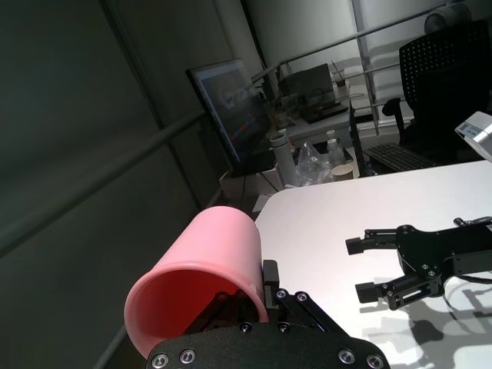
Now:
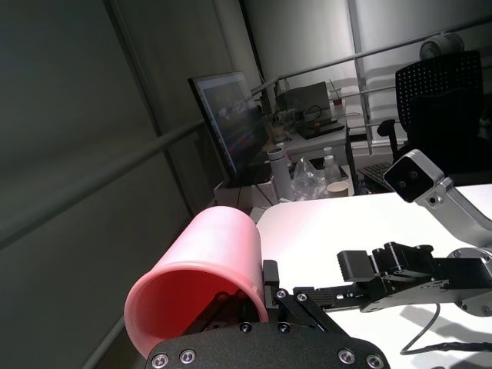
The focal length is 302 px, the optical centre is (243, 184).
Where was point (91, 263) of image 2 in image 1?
[103, 257]
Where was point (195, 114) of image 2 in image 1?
[196, 105]
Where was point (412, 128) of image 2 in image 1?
[418, 106]
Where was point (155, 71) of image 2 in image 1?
[154, 65]
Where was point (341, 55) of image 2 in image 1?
[343, 35]
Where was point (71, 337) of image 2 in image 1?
[89, 329]
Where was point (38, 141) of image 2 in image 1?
[43, 142]
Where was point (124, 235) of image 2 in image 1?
[134, 229]
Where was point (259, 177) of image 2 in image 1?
[263, 164]
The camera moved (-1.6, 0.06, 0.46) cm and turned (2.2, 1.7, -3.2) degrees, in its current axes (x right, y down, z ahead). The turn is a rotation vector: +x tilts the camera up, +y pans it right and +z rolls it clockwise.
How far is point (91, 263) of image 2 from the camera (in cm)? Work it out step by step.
Match in image 1: (103, 257)
Lens distortion: small
With the camera's turn undone = (103, 257) rotated by (-2.2, -1.7, 3.2) degrees = (86, 262)
Disparity in x = 86 - 91 = -5 px, too small to triangulate
Depth ≈ 91.0 cm
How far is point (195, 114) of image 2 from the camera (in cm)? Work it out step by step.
Match in image 1: (196, 105)
Lens distortion: small
With the camera's turn undone = (196, 105) rotated by (-2.2, -1.7, 3.2) degrees = (191, 114)
Disparity in x = 191 - 195 = -4 px, too small to triangulate
Depth ≈ 173.0 cm
